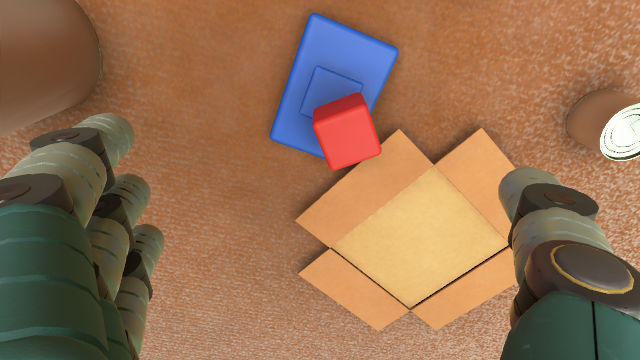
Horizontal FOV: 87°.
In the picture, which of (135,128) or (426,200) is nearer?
(135,128)

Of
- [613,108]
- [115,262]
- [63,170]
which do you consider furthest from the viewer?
[613,108]

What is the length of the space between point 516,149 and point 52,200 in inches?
15.81

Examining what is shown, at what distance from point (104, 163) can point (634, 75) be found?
456mm

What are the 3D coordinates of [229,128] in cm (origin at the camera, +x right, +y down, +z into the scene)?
(-9.6, -5.5, 35.7)

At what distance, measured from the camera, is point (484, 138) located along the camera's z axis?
1.155ft

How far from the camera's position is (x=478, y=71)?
13.02 inches

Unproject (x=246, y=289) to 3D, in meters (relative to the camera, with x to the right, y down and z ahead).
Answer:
(-0.102, 0.152, 0.467)

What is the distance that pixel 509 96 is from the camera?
34.2cm

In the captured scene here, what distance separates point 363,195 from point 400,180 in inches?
1.75

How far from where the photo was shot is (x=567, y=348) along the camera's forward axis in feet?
0.296

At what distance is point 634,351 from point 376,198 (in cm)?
29.7

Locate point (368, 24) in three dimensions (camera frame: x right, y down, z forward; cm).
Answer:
(4.5, -14.3, 31.0)

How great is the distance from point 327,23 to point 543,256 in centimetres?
25.4

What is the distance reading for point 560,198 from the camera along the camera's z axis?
0.161 meters

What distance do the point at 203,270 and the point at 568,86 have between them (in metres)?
0.472

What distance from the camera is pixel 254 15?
30.7cm

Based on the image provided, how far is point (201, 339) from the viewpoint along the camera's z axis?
0.516 m

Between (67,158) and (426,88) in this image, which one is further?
(426,88)

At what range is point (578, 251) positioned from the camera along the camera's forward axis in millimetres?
119

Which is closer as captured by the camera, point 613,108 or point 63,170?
point 63,170

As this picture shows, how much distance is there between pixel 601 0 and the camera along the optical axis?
0.991 ft

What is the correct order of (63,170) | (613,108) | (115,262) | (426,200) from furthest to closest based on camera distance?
(426,200) → (613,108) → (115,262) → (63,170)
